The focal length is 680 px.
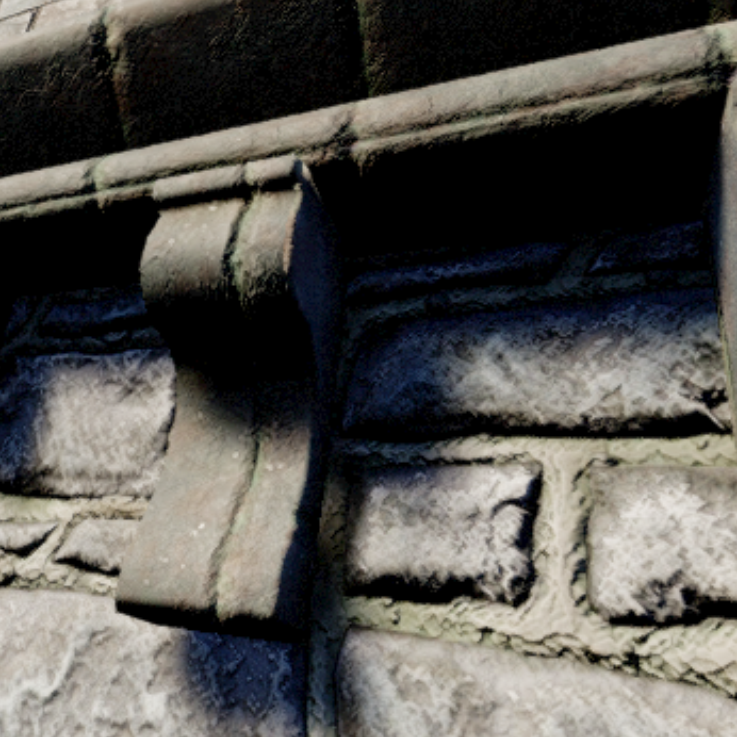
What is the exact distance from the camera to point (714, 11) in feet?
4.26

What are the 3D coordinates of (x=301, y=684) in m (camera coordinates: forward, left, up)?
(1.17, 0.12, -0.55)

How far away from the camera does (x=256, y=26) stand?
147 cm

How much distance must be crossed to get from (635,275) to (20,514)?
55.4 inches

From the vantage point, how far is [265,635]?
115 centimetres

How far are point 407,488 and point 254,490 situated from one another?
29cm

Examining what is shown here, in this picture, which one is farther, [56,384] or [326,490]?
[56,384]

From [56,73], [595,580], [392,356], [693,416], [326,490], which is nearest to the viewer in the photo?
[595,580]

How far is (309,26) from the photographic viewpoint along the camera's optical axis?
1443mm

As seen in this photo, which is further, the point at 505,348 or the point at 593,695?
the point at 505,348

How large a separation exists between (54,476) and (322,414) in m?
0.69

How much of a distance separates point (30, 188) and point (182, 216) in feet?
1.59

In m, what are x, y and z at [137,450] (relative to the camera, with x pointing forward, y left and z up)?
(1.48, 0.53, -0.19)

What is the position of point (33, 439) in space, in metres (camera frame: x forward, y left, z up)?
(1.58, 0.84, -0.18)

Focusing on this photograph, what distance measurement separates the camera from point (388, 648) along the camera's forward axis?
1.17 m

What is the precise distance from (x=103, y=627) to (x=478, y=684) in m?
0.73

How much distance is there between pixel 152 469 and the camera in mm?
1452

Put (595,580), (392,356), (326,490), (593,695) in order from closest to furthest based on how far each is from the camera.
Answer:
1. (593,695)
2. (595,580)
3. (326,490)
4. (392,356)

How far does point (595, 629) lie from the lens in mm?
1123

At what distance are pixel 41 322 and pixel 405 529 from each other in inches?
45.8

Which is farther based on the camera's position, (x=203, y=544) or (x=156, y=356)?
(x=156, y=356)

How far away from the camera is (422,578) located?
122 centimetres

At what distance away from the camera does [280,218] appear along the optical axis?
124 cm
